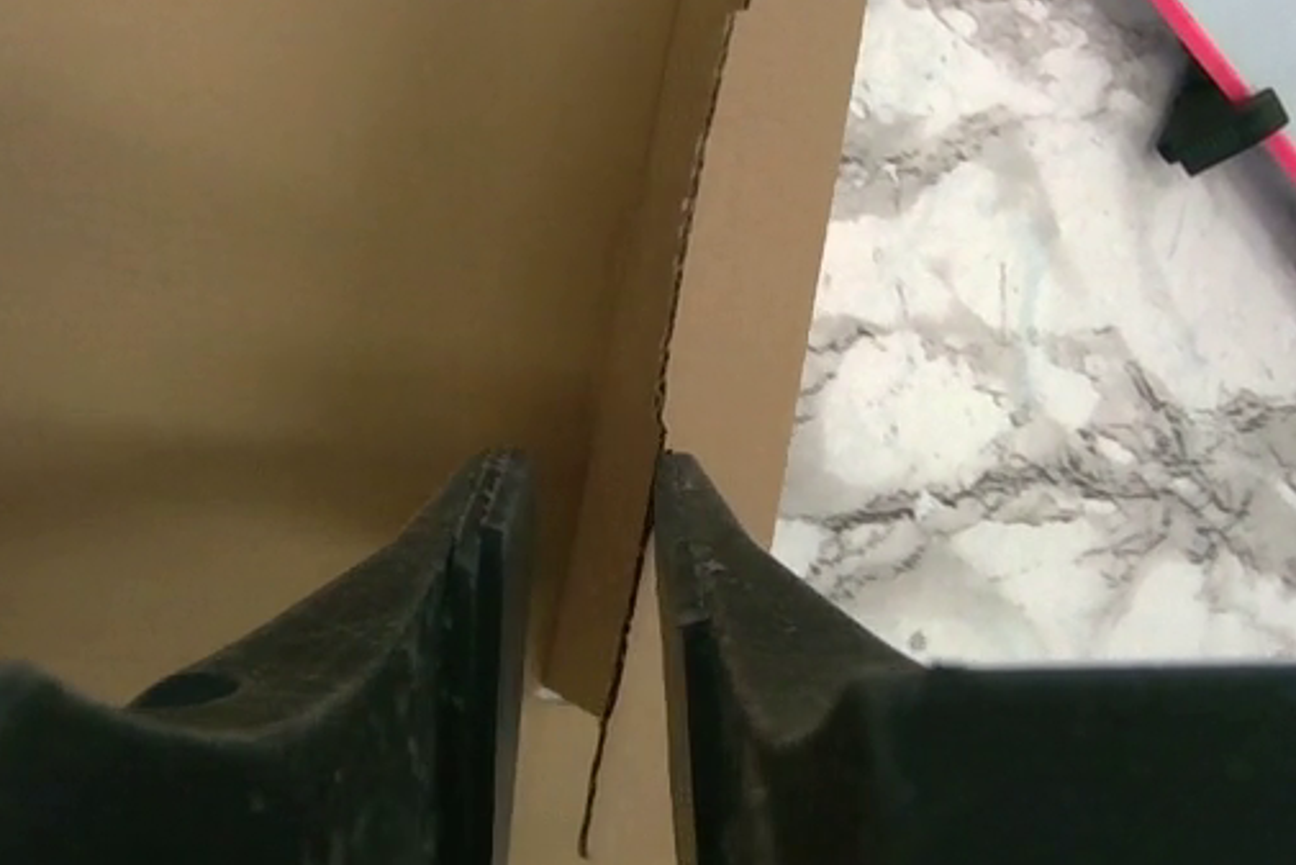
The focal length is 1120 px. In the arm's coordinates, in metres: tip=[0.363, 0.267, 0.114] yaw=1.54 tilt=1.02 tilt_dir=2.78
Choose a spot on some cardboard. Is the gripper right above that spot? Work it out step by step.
Cardboard: at (188, 139)
Where the gripper would land: (393, 455)
Gap right in the image ~ -0.042 m
Gap up in the image ~ 0.062 m
Image right, in the arm's axes = (cos(yaw), sin(yaw)) = (cos(1.54), sin(1.54)) = (0.031, 1.000)
Image up, in the arm's axes = (-sin(yaw), cos(yaw)) = (-1.000, 0.031)
Move = gap right * image right + gap up * image up = -0.042 * (0.031, 1.000) + 0.062 * (-1.000, 0.031) = (-0.063, -0.040) m
Goal = tip + move = (0.363, 0.267) + (-0.063, -0.040) = (0.300, 0.227) m
Length of the move = sqrt((-0.063)**2 + (-0.040)**2) = 0.075 m
Lined up (within 0.02 m)? 0.075 >= 0.02, so no
